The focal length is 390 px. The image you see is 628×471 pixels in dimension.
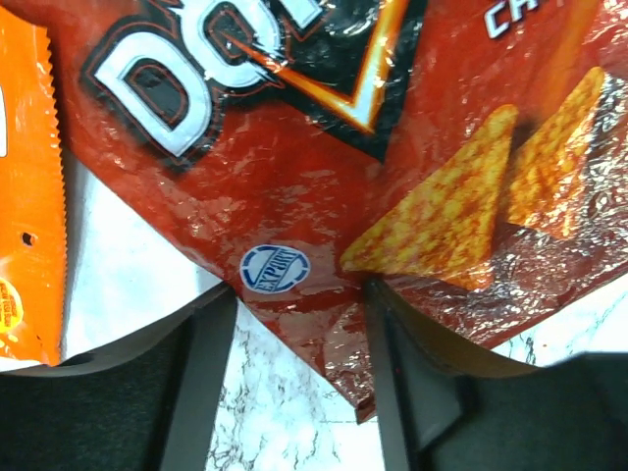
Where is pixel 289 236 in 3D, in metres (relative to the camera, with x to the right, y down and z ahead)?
(-0.009, -0.001, 0.121)

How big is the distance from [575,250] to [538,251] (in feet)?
0.041

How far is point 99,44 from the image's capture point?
0.093 m

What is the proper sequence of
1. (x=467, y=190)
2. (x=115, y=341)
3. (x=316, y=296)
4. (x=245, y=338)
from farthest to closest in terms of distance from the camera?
(x=245, y=338)
(x=316, y=296)
(x=467, y=190)
(x=115, y=341)

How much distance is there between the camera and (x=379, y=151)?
10.5 centimetres

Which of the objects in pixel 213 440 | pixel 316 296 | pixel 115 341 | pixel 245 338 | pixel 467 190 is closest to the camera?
pixel 115 341

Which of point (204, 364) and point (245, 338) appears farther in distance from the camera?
point (245, 338)

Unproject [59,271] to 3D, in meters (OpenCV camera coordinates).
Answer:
(-0.093, 0.011, 0.138)

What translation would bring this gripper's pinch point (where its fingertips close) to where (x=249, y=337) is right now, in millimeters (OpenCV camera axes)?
(-21, 22, 11)

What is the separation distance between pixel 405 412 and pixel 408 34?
0.282 ft

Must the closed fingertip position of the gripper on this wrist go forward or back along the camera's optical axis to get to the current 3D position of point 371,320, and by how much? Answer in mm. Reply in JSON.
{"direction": "back", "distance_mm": 19}

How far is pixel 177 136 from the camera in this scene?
0.339 ft

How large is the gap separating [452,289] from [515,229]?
3.0 centimetres

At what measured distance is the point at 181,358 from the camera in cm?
8.7

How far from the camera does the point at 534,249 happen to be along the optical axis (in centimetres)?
13.2

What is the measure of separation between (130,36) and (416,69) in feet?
0.228

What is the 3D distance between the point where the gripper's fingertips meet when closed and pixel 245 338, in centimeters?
3.3

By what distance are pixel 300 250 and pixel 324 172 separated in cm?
2.8

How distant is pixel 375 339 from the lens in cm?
12.1

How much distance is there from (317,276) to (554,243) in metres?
0.082

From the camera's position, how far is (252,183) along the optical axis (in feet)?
0.361

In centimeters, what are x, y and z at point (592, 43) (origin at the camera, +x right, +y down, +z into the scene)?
(7.1, -5.1, 9.9)

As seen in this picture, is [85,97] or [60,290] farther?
[60,290]

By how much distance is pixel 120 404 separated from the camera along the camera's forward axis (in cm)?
6.0

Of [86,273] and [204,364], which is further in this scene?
[86,273]

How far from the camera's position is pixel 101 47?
93 millimetres

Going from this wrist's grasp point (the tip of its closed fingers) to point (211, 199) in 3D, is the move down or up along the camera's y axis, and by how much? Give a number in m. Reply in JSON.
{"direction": "up", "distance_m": 0.031}
